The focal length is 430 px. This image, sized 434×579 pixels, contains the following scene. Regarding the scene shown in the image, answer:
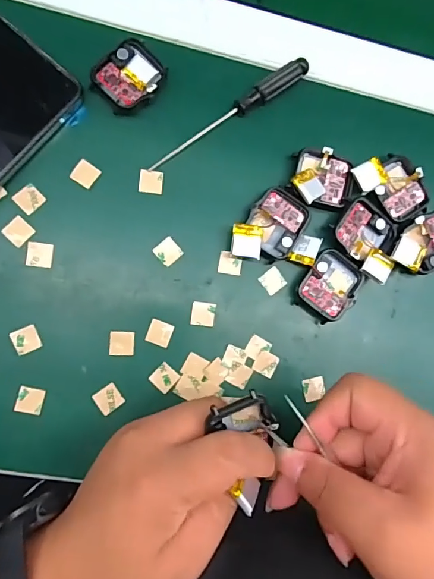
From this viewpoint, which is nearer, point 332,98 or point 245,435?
point 245,435

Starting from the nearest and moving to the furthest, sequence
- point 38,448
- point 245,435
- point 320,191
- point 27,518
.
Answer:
point 245,435, point 27,518, point 38,448, point 320,191

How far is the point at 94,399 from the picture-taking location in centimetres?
27.6

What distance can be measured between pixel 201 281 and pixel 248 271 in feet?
0.110

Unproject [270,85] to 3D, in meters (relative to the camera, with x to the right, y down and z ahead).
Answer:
(0.036, -0.140, 0.296)

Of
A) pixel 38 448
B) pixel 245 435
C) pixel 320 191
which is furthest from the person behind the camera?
pixel 320 191

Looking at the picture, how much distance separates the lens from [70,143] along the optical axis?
0.281m

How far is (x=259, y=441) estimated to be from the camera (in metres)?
0.215

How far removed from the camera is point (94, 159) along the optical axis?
28.6cm

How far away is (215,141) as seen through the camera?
29.6cm

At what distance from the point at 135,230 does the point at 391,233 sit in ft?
0.589

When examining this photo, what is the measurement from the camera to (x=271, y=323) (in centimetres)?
29.9

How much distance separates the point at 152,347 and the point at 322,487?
133 mm

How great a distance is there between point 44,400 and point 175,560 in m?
0.128

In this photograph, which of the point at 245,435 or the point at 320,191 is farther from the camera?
the point at 320,191

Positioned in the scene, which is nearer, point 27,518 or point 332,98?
point 27,518

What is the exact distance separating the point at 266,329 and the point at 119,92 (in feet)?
0.609

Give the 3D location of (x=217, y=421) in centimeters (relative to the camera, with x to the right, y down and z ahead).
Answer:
(0.0, 6.8, 22.3)

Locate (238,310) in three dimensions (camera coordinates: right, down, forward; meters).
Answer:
(0.014, 0.014, 0.295)

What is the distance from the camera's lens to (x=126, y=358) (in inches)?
11.10

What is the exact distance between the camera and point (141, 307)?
0.284m

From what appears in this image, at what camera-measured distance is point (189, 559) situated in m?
0.202

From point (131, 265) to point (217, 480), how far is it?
14.5cm
